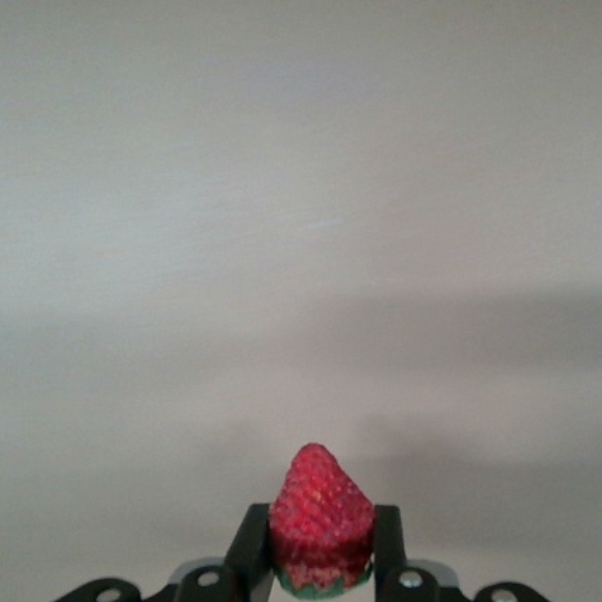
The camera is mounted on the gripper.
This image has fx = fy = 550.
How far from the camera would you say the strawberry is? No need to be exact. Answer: Somewhere near 0.14 m.
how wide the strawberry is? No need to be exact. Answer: roughly 0.03 m
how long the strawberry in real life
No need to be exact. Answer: It's about 0.04 m long.
